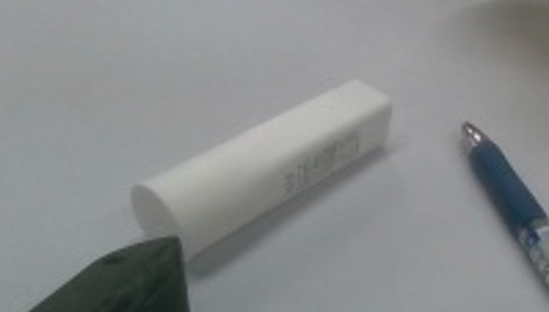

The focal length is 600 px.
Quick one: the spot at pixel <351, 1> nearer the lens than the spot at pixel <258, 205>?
No.
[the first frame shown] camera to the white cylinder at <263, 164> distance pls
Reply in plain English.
The white cylinder at <263, 164> sits about 7.2 inches away.
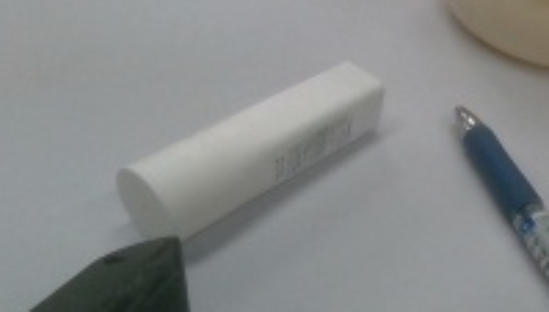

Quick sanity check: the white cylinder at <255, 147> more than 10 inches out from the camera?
No.
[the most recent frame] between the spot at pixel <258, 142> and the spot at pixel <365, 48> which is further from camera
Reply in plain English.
The spot at pixel <365, 48> is the farther one.
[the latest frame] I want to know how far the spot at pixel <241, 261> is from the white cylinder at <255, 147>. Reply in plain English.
It's about 1.3 inches.
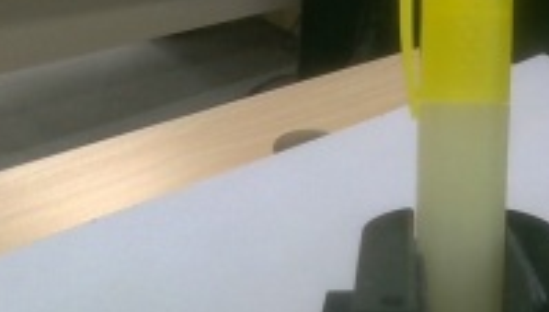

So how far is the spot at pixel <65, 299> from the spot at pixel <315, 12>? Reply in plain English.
Best guess: 59.7 inches.
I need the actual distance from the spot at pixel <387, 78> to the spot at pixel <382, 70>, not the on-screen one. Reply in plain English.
About 0.6 inches, straight-line.
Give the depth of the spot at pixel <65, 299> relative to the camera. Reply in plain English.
10.9 inches.
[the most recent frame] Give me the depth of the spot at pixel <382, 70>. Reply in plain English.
20.8 inches.
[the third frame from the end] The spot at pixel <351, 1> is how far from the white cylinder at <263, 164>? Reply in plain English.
About 6.0 inches.
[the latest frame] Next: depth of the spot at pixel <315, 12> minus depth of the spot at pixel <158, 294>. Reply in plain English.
Depth difference is 56.3 inches.
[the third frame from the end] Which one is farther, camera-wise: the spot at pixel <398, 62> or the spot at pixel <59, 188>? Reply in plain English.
The more distant is the spot at pixel <398, 62>.
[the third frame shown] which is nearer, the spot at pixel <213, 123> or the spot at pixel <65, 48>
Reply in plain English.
The spot at pixel <213, 123>.
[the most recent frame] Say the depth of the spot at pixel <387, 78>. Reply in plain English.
The depth is 20.3 inches.
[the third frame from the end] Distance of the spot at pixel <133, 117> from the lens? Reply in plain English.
I'd estimate 9.1 inches.
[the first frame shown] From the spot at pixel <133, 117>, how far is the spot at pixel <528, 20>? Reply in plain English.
I'd say 7.9 inches.
